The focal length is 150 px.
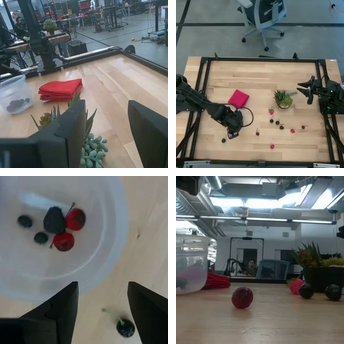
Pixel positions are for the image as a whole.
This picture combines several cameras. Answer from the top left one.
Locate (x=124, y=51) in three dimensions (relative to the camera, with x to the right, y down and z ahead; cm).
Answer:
(21.6, -17.5, 79.0)

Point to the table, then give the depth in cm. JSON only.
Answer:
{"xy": [106, 126], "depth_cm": 34.5}

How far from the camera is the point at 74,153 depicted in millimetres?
71

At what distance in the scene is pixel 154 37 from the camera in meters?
3.739

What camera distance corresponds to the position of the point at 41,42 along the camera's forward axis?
0.680m

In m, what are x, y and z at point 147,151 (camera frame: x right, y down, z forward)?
(0.031, 0.033, 0.072)

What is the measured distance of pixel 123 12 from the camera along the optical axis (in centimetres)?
469.9

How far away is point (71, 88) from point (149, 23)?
16.596 ft

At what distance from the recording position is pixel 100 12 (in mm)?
4569

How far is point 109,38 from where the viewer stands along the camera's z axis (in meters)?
4.180

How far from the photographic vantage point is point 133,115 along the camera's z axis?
0.292ft

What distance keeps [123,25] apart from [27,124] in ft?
16.717

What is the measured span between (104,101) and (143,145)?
0.364 metres

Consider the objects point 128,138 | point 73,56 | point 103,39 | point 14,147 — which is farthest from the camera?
point 103,39

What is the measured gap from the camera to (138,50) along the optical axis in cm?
359.0

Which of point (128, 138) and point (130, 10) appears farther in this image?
point (130, 10)

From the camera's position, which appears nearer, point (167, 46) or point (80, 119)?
point (80, 119)

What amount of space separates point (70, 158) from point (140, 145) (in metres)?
0.040
